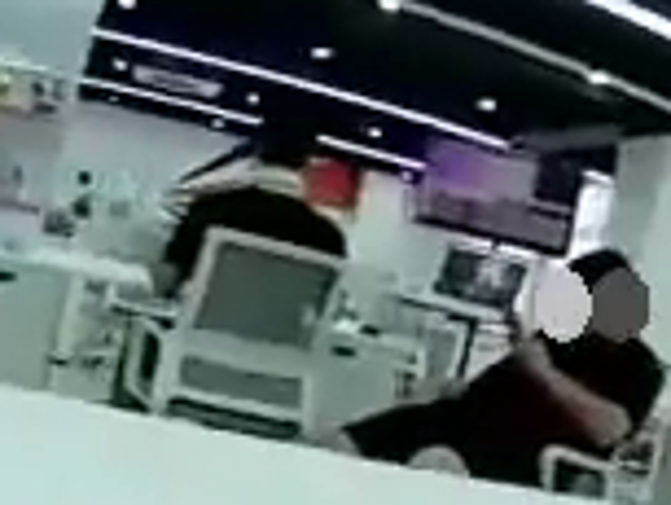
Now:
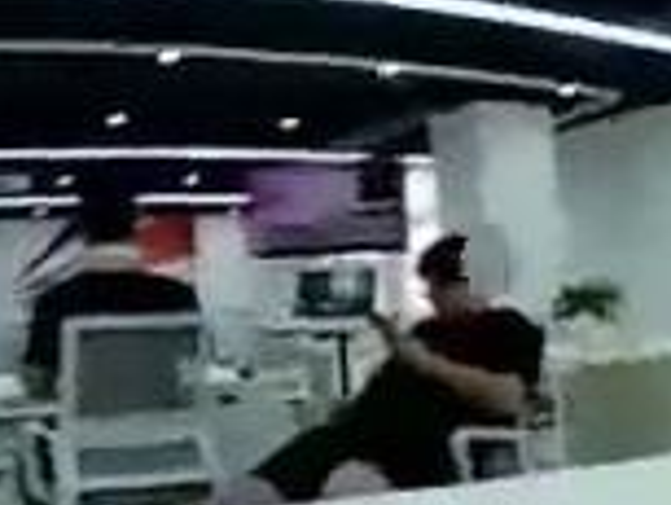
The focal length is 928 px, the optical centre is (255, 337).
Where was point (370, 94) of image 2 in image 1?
[572, 98]
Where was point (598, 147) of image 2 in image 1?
out of view
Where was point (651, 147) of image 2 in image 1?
out of view
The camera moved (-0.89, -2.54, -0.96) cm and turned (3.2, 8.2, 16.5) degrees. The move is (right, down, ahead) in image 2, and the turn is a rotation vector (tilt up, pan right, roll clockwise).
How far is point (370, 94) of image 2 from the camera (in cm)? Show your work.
Same point in image 1: (572, 98)
Lens distortion: too large to triangulate
Estimated depth: about 562.0 cm
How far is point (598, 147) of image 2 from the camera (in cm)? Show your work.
Same point in image 1: out of view, so can't triangulate
Estimated depth: about 624.2 cm
